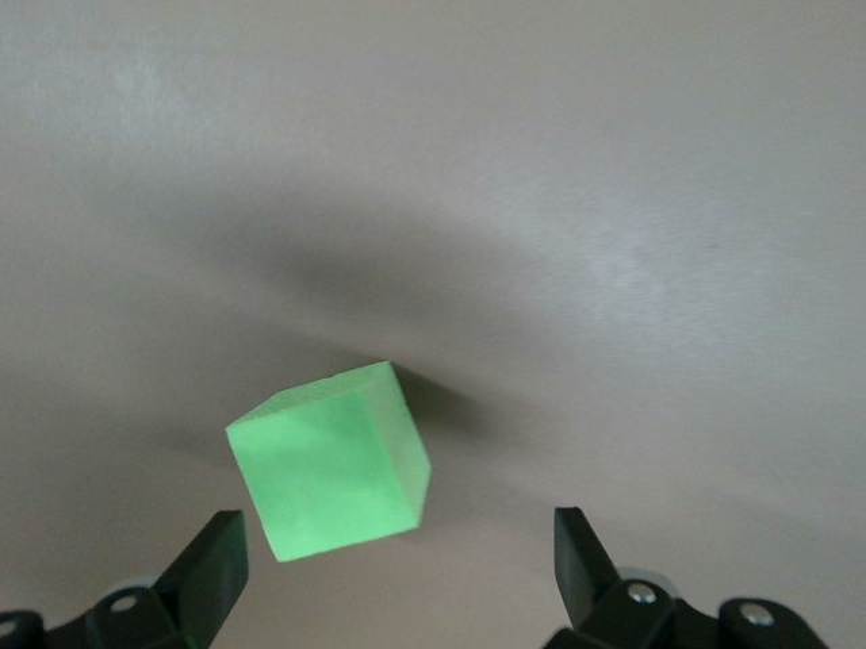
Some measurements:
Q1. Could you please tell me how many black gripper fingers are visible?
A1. Two gripper fingers.

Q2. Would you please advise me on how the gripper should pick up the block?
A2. Please turn the gripper to line up with two opposite sides of the block, then close the fingers gently.

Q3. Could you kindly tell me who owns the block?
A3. Sorry, I can't tell from the photo.

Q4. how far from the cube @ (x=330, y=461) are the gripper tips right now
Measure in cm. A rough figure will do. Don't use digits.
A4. Four centimetres

